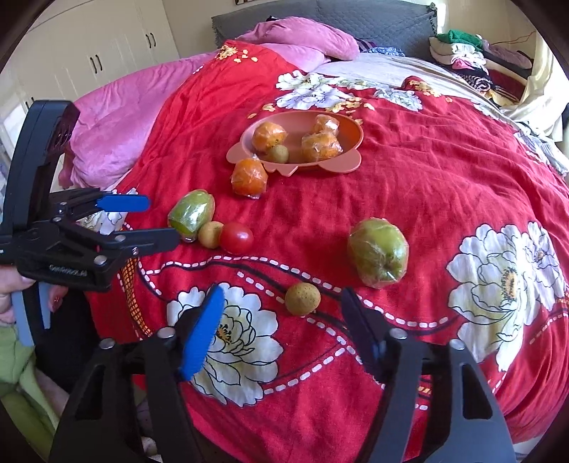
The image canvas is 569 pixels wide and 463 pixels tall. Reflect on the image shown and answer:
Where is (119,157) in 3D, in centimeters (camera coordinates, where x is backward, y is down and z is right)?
(-32.8, -15.4, -32.6)

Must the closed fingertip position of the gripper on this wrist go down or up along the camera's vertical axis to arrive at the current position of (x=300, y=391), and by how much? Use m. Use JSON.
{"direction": "down", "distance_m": 0.059}

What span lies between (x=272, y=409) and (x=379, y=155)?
0.255 m

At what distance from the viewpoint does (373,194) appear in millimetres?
183

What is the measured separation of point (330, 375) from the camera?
0.112 meters

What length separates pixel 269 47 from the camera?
1.534 ft

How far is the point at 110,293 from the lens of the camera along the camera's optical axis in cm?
18.0

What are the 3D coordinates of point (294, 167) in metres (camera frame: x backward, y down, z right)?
(-0.213, -0.067, 0.012)

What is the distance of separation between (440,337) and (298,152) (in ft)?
0.775

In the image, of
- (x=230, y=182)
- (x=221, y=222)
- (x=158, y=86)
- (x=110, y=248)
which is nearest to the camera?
(x=110, y=248)

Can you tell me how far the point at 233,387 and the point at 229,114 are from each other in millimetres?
426

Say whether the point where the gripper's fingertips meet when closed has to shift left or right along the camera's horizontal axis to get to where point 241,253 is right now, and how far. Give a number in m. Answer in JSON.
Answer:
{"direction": "left", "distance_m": 0.035}

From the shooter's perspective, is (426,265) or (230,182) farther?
(230,182)

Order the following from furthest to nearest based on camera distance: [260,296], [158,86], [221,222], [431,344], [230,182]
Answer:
[158,86]
[230,182]
[221,222]
[260,296]
[431,344]

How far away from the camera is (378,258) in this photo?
12.4 centimetres

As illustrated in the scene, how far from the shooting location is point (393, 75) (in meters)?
0.556

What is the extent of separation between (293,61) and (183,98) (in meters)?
0.375

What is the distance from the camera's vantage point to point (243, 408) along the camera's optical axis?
10.9 cm

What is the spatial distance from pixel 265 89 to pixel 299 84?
0.084 meters

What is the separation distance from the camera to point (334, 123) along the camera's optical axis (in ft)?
0.793

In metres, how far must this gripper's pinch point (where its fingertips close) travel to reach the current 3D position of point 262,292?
0.031

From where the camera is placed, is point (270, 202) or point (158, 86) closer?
point (270, 202)

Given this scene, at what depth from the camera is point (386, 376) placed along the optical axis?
5.7cm

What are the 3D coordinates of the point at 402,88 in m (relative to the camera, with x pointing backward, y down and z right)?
(-0.387, -0.359, 0.297)

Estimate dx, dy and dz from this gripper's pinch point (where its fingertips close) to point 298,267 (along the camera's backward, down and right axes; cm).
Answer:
(-3.5, -1.2, 1.1)

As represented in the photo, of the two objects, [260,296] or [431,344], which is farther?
[260,296]

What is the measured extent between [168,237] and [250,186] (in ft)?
0.314
